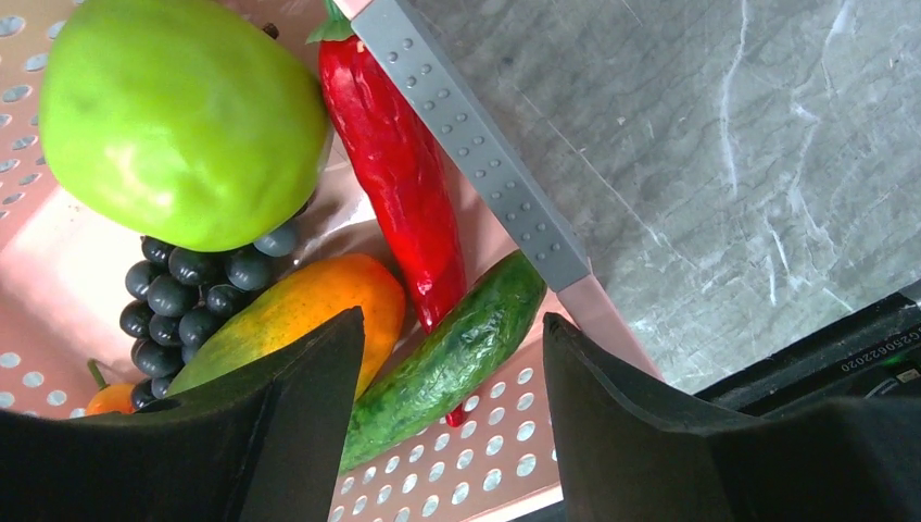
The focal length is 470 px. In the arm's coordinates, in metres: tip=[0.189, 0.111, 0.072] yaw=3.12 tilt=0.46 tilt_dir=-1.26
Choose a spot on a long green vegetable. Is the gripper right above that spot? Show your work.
Long green vegetable: pixel (462, 353)
Going straight down, the gripper lands at: (479, 241)
Error right in the picture ≈ -0.001 m
Error up in the picture ≈ -0.032 m
Picture right, in the arm's axes = (cos(yaw), sin(yaw)) = (cos(3.12), sin(3.12)) = (-1.000, 0.022)
Picture up, in the arm's axes = (-sin(yaw), cos(yaw)) = (-0.022, -1.000)
Move = error right * picture right + error up * picture up = -0.001 * (-1.000, 0.022) + (-0.032) * (-0.022, -1.000) = (0.002, 0.032) m
Target = tip + move = (0.189, 0.111) + (0.002, 0.032) = (0.191, 0.143) m
Distance to move = sqrt(0.002^2 + 0.032^2) = 0.032 m
Lined up (within 0.02 m)? 0.032 >= 0.02, so no
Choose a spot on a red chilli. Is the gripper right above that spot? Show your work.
Red chilli: pixel (396, 174)
Going straight down, the gripper lands at: (479, 241)
Error right in the picture ≈ -0.025 m
Error up in the picture ≈ 0.037 m
Picture right, in the arm's axes = (cos(yaw), sin(yaw)) = (cos(3.12), sin(3.12)) = (-1.000, 0.022)
Picture up, in the arm's axes = (-sin(yaw), cos(yaw)) = (-0.022, -1.000)
Move = error right * picture right + error up * picture up = -0.025 * (-1.000, 0.022) + 0.037 * (-0.022, -1.000) = (0.024, -0.038) m
Target = tip + move = (0.189, 0.111) + (0.024, -0.038) = (0.213, 0.073) m
Distance to move = sqrt(0.024^2 + (-0.038)^2) = 0.045 m
Lined up (within 0.02 m)? 0.045 >= 0.02, so no
